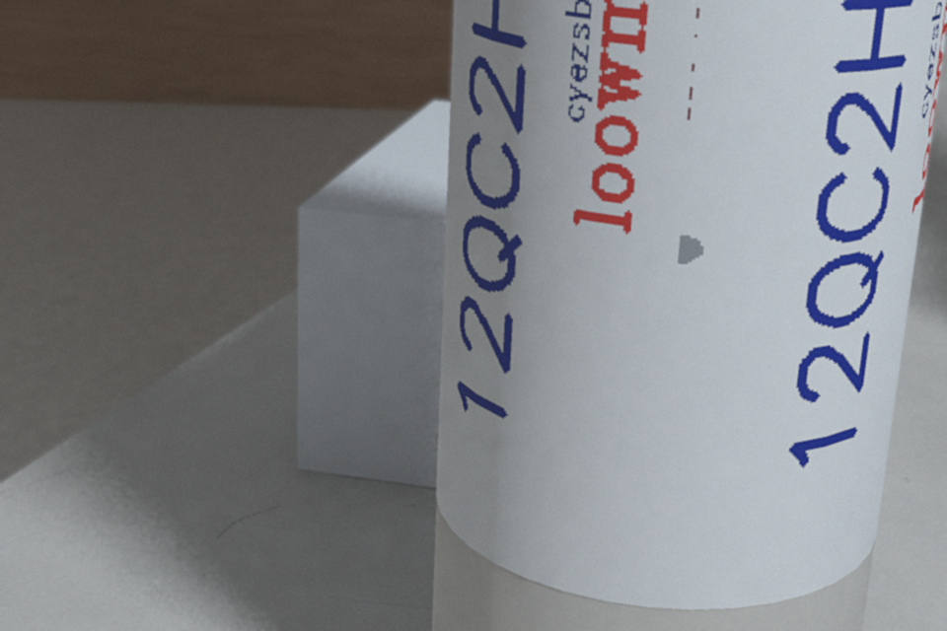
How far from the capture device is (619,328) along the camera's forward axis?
0.18m

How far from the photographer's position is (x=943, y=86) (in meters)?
0.72

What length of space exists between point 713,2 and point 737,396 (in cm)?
4.5

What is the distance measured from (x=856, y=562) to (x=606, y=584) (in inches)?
1.36

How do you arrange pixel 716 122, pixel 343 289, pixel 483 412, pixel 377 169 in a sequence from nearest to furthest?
pixel 716 122, pixel 483 412, pixel 343 289, pixel 377 169

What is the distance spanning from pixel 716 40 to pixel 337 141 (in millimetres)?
3181

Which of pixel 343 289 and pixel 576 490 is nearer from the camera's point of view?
pixel 576 490

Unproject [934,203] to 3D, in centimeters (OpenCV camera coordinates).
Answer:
(15.3, -3.7, 53.1)

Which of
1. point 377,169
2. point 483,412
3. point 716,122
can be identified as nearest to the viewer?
point 716,122

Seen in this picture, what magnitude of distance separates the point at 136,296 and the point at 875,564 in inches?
84.66

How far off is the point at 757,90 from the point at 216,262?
2396 mm

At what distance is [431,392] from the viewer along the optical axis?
1.002 ft

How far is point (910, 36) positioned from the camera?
7.05 inches

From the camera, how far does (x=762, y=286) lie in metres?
0.18

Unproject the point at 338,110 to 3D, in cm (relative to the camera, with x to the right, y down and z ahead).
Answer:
(-30.1, -45.8, 359.1)

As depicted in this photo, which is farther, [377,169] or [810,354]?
[377,169]

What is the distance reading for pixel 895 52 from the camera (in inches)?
7.00

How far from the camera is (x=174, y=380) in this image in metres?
0.36

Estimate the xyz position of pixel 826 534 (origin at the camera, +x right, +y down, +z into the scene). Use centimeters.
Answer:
(4.3, 2.7, 19.7)

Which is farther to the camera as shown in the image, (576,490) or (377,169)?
(377,169)

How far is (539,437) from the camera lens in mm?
192

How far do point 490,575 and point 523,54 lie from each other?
67 millimetres

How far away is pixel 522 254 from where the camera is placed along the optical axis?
0.615ft
